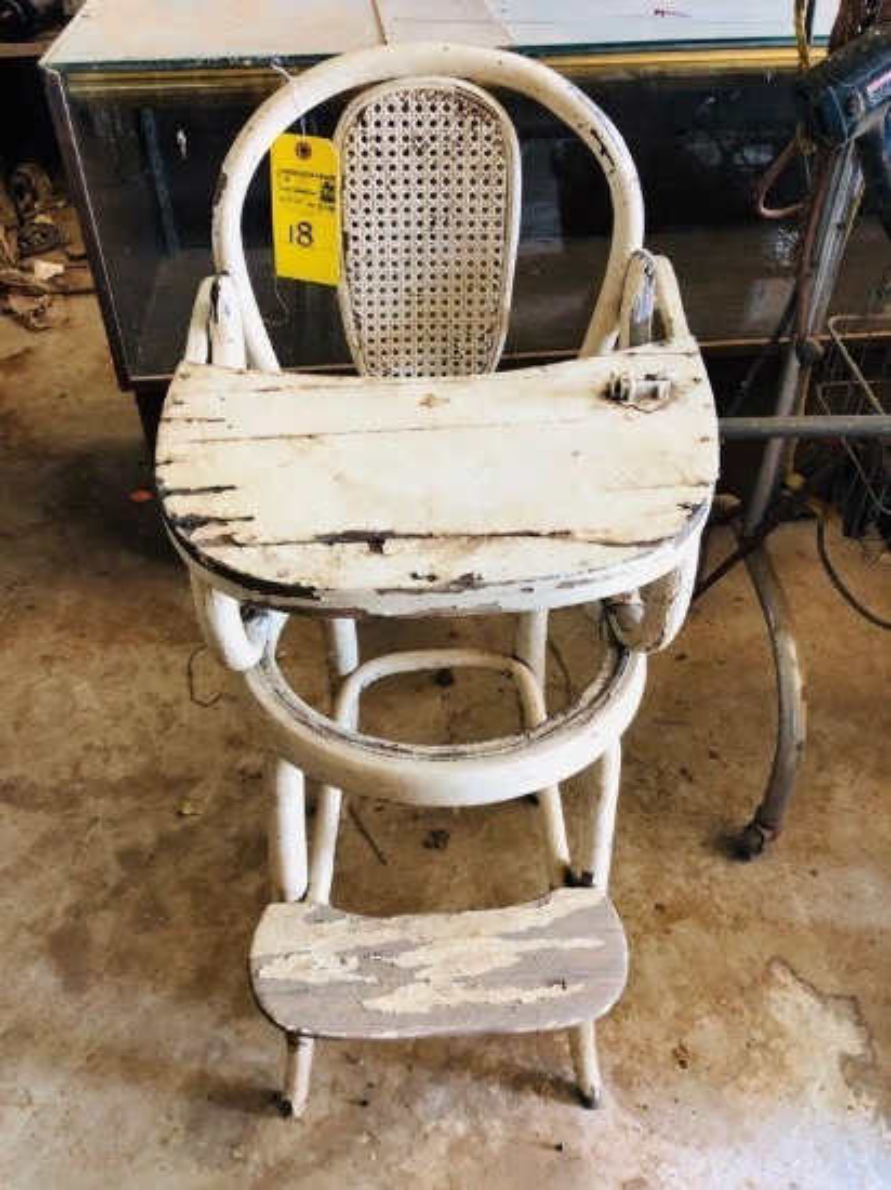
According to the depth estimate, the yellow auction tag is 1.37 meters from the camera.
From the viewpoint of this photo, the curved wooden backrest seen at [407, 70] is 1.32 meters away.
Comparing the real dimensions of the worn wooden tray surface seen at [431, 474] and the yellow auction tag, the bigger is the worn wooden tray surface.
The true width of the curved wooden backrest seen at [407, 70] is 0.35 meters.
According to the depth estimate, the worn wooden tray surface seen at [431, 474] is 1.12 meters from the camera.
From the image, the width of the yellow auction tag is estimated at 0.06 meters.
